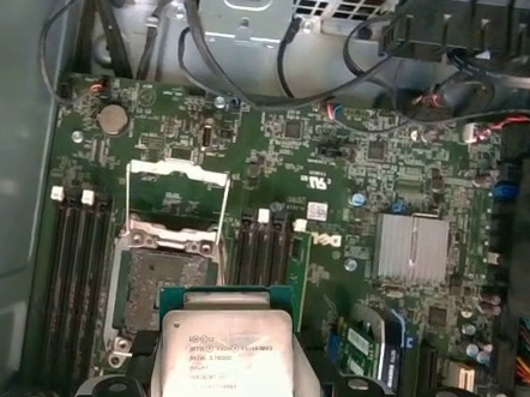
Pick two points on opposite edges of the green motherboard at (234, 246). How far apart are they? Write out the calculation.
Actual size ≈ 30.1 cm
Opposite edges: (41, 231), (486, 266)
Size in pixels = sqrt((486 - 41)^2 + (266 - 231)^2) = 446 px
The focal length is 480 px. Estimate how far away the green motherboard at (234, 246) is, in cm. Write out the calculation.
Depth = focal length * actual size / size in pixels = 480 * 30.1 / 446 = 32.4 cm
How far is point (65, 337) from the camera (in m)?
0.318
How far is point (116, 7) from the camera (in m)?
0.353
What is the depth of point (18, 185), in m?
0.287
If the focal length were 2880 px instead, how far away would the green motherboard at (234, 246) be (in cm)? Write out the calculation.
Depth = focal length * actual size / size in pixels = 2880 * 30.1 / 446 = 194.4 cm
